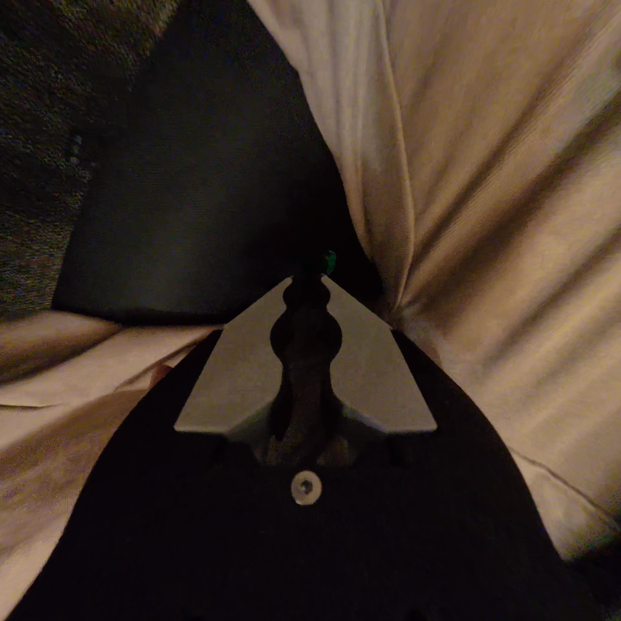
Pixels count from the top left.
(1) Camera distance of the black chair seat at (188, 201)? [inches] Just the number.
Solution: 5.0
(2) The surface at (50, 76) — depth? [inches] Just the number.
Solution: 15.4
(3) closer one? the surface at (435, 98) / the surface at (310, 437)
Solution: surface at (435, 98)
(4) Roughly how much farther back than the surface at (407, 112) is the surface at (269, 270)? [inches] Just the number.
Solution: 2.8
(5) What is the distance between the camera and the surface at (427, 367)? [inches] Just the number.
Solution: 3.2
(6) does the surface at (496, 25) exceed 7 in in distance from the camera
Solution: No.
